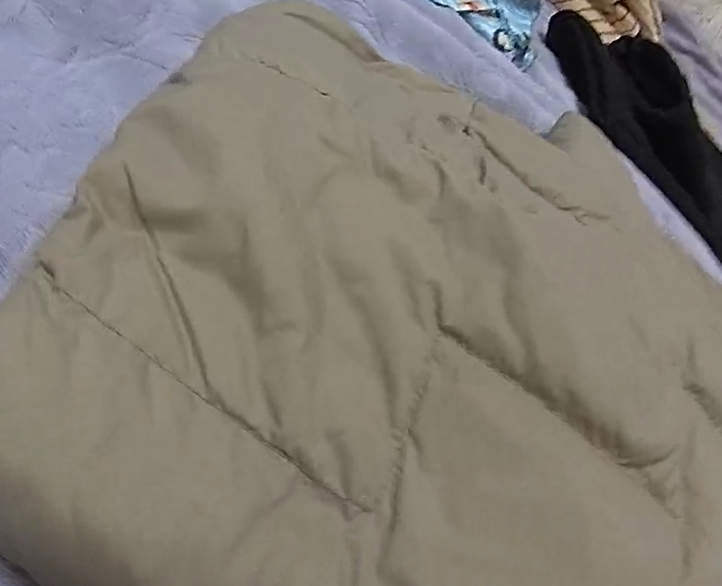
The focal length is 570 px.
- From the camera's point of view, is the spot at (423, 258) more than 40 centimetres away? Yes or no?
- No.
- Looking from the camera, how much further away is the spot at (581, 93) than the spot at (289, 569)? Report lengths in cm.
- 40.0 centimetres.
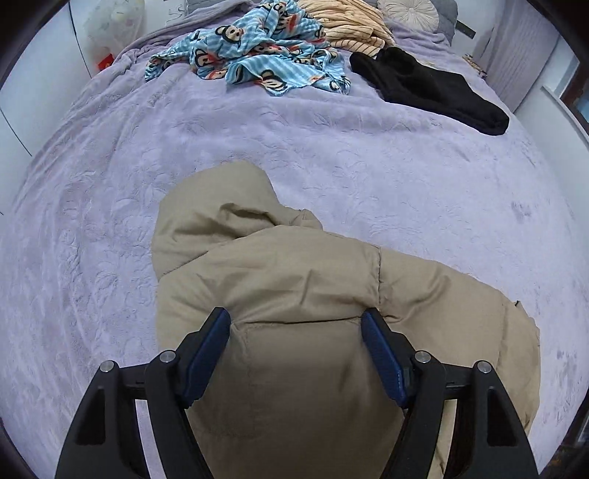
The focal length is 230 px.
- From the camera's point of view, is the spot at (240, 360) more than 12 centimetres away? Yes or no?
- No.
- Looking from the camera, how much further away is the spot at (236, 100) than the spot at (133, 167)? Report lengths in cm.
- 3.7 centimetres.
